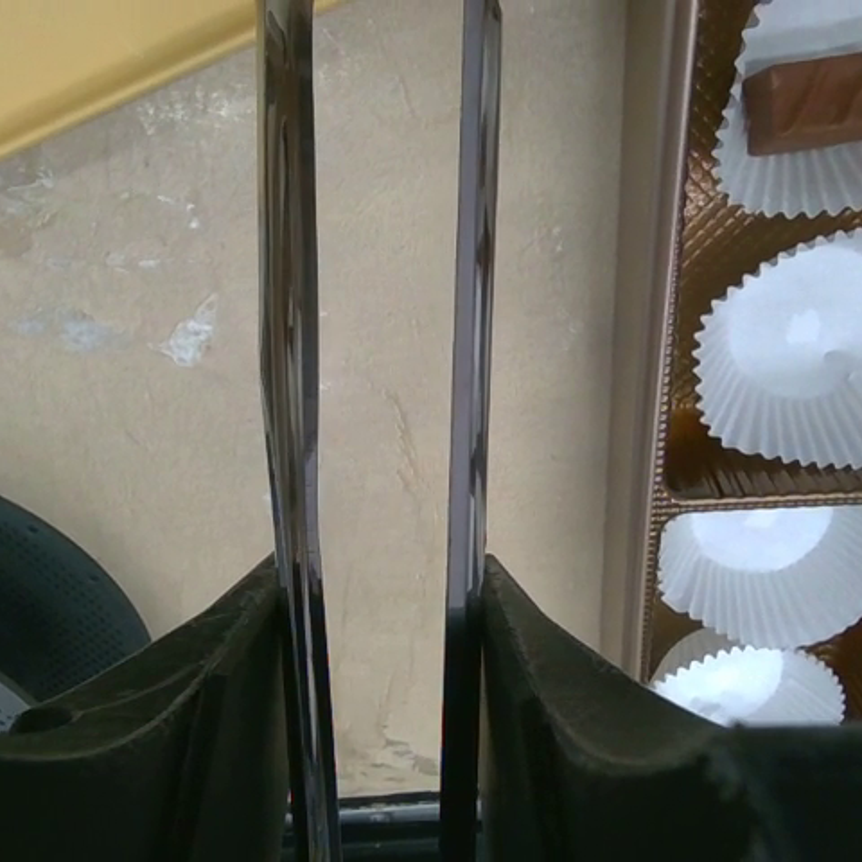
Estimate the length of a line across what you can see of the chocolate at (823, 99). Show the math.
True size ≈ 2.1 cm
Endpoints: (817, 59), (831, 144)
Size in the image = √((831 − 817)² + (144 − 59)²) = 86 px
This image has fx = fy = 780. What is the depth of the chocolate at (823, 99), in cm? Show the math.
Depth = focal length × true size ÷ size in the image = 780 × 2.1 ÷ 86 = 19.0 cm
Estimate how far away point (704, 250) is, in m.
0.229
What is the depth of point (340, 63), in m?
0.213
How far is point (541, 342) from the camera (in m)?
0.252
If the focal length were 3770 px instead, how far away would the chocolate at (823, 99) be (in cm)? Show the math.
Depth = focal length × true size ÷ size in the image = 3770 × 2.1 ÷ 86 = 92.1 cm
